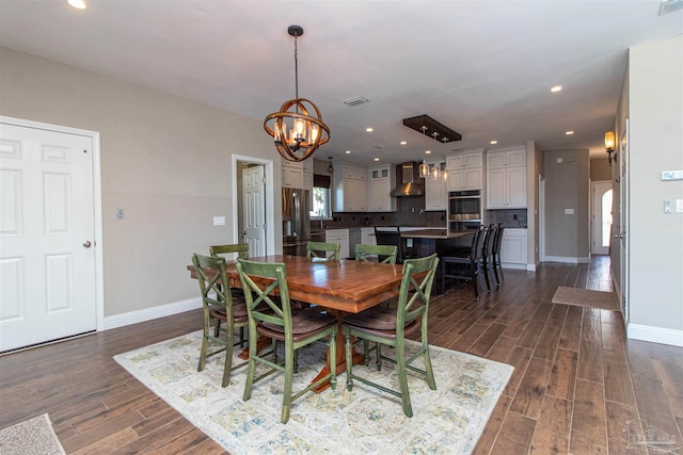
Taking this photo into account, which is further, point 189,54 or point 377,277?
point 189,54

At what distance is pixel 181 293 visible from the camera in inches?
154

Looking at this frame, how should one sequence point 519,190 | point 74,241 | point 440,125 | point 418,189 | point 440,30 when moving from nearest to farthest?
point 440,30 < point 74,241 < point 440,125 < point 519,190 < point 418,189

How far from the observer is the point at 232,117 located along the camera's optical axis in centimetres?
437

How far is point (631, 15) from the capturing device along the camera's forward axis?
2344 millimetres

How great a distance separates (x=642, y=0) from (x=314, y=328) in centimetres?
311

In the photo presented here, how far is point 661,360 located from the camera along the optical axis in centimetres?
245

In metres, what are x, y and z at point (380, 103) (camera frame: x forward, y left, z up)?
(4.04, -0.49, 1.56)

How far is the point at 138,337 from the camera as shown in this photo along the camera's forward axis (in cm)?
309

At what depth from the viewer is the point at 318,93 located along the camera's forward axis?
3.69 metres

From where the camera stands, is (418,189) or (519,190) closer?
(519,190)

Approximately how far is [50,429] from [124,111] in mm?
2974

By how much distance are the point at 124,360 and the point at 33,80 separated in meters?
2.61

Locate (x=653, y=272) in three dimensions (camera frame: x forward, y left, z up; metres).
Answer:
(2.79, -2.71, -0.39)

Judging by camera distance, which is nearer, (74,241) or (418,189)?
(74,241)

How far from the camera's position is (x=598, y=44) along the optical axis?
8.93 ft

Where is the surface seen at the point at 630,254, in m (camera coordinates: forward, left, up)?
(2.89, -2.60, -0.24)

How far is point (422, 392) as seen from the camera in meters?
2.05

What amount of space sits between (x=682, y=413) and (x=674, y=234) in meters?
1.60

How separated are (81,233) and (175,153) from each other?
4.22 ft

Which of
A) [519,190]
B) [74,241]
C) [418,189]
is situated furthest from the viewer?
[418,189]

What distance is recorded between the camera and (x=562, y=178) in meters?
7.29

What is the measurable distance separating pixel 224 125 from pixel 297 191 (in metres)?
1.74
